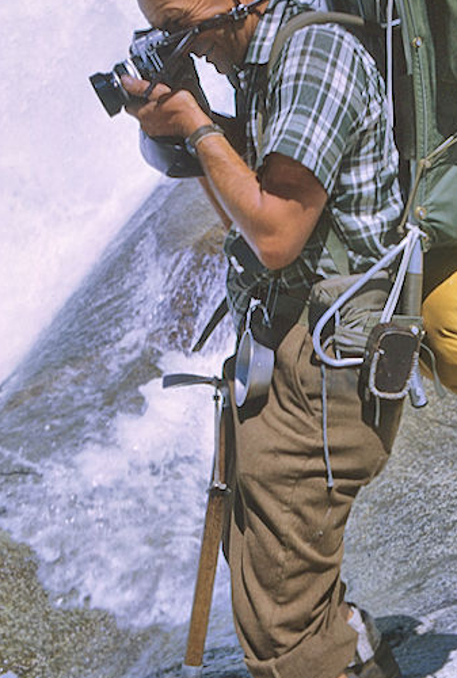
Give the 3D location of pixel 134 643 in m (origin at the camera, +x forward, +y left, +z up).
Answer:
(3.24, 0.39, -1.27)

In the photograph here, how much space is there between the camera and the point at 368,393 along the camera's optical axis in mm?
1627

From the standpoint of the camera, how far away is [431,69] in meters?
1.52

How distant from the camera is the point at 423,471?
3695mm

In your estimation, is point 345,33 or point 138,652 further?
point 138,652

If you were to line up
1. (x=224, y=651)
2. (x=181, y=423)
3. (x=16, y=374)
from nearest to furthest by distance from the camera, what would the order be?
(x=224, y=651) → (x=181, y=423) → (x=16, y=374)

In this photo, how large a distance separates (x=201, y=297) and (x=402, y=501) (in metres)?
2.50

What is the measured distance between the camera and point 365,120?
1.53m

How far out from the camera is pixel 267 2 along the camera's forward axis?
65.0 inches

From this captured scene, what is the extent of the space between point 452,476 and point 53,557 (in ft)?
6.19

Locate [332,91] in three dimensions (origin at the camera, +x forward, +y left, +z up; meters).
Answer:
(1.44, -0.20, 0.47)

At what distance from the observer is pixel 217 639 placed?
3.01 m

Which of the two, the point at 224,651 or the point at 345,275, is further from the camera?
the point at 224,651

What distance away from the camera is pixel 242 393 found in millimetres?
1691

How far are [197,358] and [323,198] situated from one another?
3.87 metres

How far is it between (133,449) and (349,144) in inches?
123

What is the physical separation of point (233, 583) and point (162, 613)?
182 centimetres

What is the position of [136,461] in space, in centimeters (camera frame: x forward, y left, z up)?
(428, 51, -68)

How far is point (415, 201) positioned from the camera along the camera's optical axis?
1.58 meters

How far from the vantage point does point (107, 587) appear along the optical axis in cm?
355

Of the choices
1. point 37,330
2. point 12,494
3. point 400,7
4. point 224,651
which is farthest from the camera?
point 37,330

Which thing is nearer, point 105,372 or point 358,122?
point 358,122

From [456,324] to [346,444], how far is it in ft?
1.13
